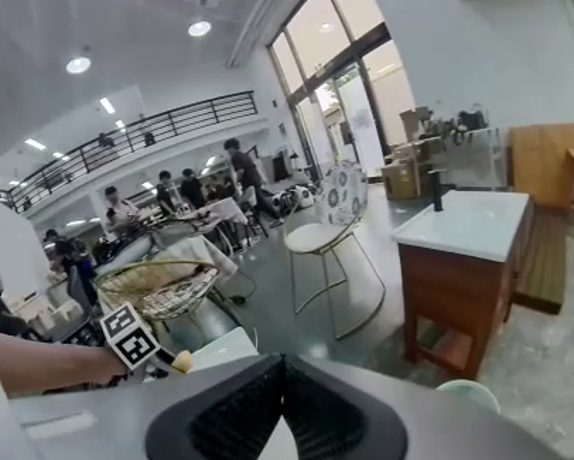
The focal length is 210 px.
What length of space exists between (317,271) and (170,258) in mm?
1101

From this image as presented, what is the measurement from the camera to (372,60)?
3.070 metres

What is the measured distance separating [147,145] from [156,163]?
573 mm

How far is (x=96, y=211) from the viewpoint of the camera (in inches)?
170.32

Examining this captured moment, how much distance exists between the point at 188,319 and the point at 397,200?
287.9cm

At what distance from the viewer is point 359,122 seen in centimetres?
391.5

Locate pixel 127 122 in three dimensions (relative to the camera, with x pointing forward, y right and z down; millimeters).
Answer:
(4461, -4036, -2834)

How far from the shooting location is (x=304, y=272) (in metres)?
1.723

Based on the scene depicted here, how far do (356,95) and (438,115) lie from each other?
209.0 cm

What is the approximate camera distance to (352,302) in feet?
3.817

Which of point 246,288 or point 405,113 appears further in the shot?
point 405,113

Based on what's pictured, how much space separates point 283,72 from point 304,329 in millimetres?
5922

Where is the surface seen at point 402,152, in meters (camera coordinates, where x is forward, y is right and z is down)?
(2.801, 1.653, -1.147)

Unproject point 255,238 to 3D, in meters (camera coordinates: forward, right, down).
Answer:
(3.242, -0.488, 0.127)

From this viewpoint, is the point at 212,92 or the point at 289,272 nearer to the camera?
the point at 289,272

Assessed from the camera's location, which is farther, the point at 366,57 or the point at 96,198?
the point at 96,198

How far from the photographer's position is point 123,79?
4025 mm

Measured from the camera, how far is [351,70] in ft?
11.453

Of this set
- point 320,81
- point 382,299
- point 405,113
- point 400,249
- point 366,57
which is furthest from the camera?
point 320,81

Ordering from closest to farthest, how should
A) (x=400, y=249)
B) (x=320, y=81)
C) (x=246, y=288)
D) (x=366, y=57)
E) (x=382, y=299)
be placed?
(x=400, y=249) → (x=382, y=299) → (x=246, y=288) → (x=366, y=57) → (x=320, y=81)

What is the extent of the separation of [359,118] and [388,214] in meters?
2.535

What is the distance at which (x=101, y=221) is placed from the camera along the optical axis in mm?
4438

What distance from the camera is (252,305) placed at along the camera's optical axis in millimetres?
1505
